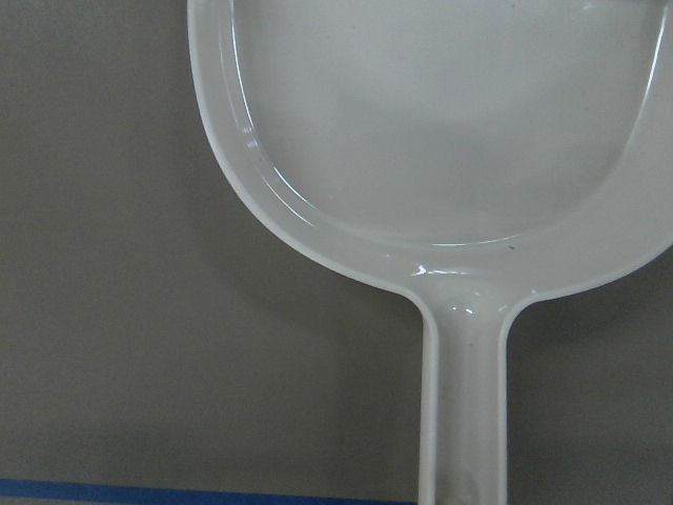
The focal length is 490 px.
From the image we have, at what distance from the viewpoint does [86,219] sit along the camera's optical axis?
242 millimetres

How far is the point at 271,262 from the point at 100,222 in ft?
0.28

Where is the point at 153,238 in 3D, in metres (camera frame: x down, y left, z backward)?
(-0.009, 0.092, -0.244)

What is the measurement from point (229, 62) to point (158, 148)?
2.13 inches

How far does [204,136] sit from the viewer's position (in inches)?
9.39

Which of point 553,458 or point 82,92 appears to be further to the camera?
point 553,458

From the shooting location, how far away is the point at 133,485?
0.853ft

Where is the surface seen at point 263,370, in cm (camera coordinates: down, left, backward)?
(6.0, 3.8, -25.4)

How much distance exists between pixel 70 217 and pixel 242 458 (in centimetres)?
15.2

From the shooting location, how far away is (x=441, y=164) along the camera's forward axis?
0.790 ft

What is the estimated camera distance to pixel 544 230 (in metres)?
0.25

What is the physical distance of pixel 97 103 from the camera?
0.769 ft

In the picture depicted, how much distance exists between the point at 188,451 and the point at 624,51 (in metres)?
0.30

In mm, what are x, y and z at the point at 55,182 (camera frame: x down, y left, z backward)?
(-36, 138, -239)

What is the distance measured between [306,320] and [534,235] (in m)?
0.12

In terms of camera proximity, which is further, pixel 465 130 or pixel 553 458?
pixel 553 458

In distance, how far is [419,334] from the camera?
0.26m

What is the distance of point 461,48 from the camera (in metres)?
0.23

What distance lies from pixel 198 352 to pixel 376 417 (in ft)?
0.33

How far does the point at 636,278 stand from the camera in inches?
10.02
